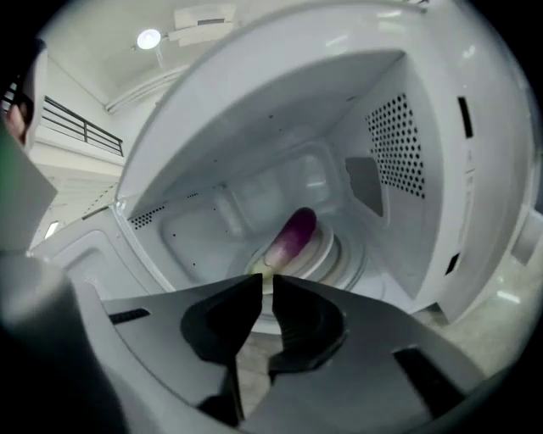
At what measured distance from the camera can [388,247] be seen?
115mm

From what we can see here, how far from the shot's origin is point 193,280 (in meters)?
0.171

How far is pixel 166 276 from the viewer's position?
142mm

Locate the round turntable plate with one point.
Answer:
(332, 253)

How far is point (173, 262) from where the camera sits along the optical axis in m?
0.156

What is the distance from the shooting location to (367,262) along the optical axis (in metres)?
0.129

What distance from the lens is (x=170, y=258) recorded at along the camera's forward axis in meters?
0.155

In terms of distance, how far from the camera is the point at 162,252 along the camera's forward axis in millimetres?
147

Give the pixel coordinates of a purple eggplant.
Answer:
[292, 236]

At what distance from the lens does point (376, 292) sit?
0.094 metres
